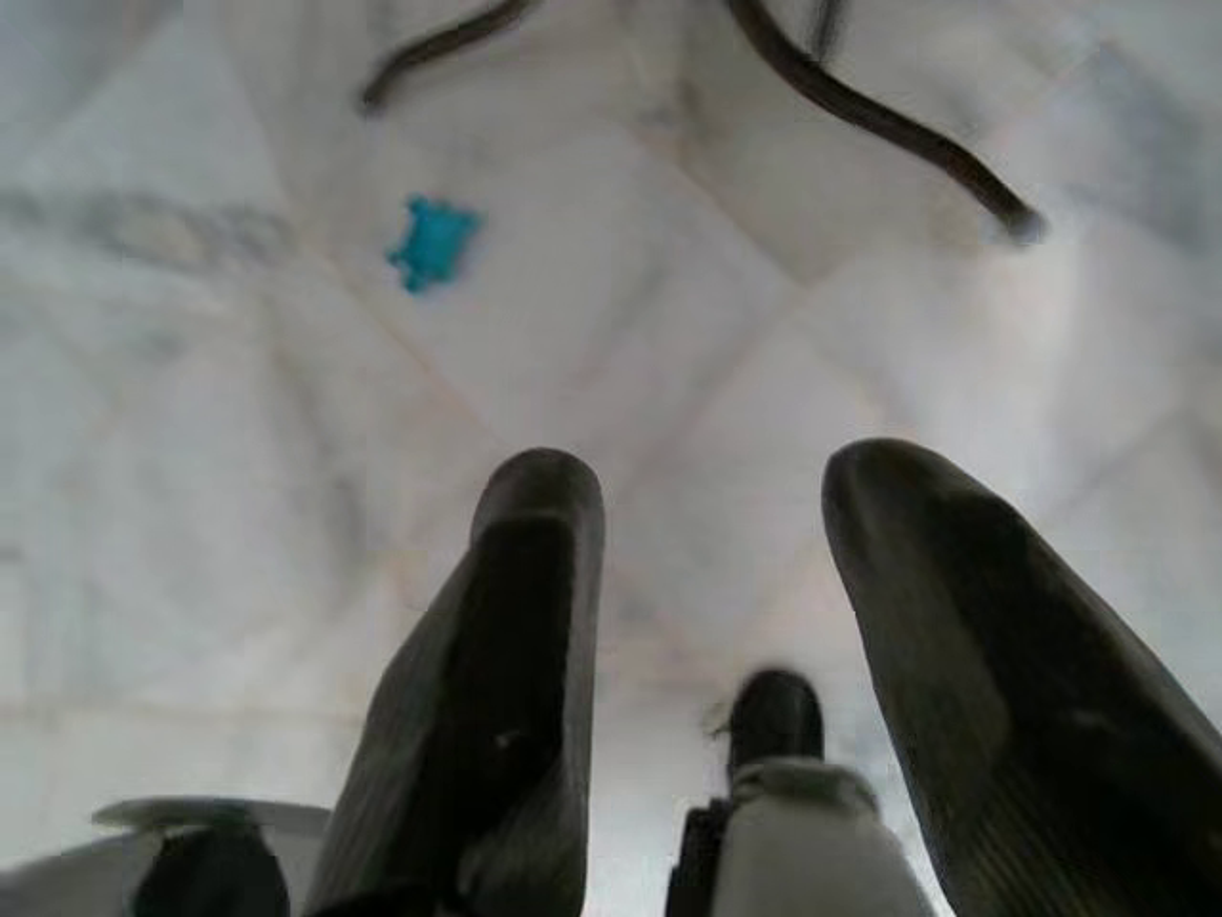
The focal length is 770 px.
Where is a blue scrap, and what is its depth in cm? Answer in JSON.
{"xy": [440, 234], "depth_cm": 72.4}
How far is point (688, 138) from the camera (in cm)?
72.3
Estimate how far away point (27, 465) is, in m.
0.805
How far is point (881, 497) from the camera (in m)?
0.088
